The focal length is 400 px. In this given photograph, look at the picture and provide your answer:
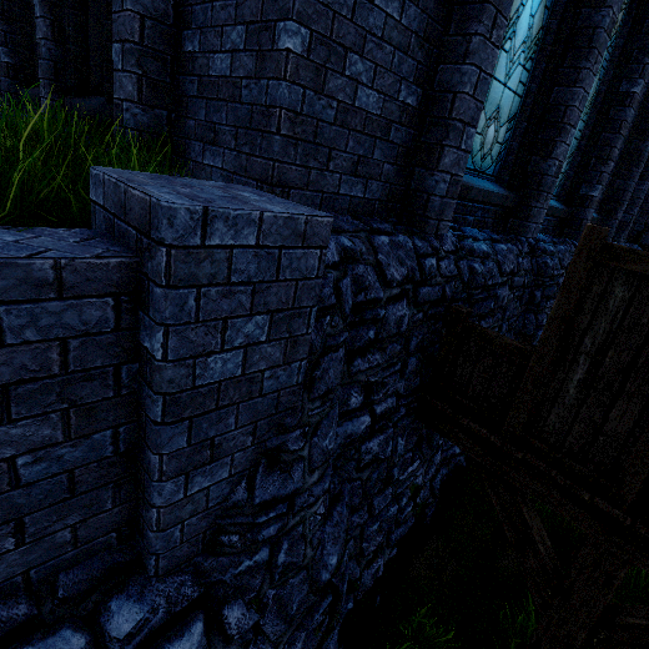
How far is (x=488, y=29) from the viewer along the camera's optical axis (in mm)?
3599

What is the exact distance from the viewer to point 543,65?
5312 millimetres

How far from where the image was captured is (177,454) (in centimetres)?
225

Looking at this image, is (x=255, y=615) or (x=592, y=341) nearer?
(x=255, y=615)

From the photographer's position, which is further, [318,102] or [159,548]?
[318,102]

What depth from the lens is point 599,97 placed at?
7.17 meters

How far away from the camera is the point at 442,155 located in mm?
3997

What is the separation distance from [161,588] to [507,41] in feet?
20.9

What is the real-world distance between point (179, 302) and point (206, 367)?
0.41 m

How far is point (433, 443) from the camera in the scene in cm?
525

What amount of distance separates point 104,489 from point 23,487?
15.7 inches

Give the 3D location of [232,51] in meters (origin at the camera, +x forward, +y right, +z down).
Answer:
(3.37, -0.75, -2.26)

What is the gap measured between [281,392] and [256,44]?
105 inches

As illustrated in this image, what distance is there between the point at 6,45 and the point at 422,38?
802 centimetres

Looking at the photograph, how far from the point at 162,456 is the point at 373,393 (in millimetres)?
2221

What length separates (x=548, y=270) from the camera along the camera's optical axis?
708 cm

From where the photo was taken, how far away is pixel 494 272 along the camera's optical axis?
5469mm

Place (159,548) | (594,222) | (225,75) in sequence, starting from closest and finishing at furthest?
1. (159,548)
2. (225,75)
3. (594,222)

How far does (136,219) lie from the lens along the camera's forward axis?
1.91 m

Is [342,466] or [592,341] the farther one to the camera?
[342,466]

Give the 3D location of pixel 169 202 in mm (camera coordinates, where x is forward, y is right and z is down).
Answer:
(1708, -638, -505)

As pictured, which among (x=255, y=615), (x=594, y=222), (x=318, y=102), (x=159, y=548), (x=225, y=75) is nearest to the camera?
(x=159, y=548)

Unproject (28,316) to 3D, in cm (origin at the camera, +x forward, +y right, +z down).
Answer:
(176, -122, -3)
